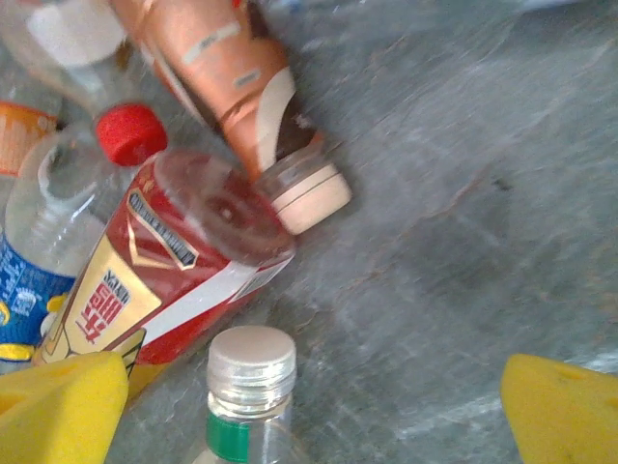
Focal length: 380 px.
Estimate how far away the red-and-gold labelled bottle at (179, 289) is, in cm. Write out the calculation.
Real span ≈ 6.0 cm
Endpoints: (98, 244), (226, 316)
Span in the image = √((226 - 98)² + (316 - 244)²) = 147 px
Depth = focal length · real span / span in the image = 380 · 6.0 / 147 = 15.5 cm
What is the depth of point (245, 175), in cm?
16.3
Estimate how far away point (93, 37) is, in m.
0.20
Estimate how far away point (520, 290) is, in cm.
15.6
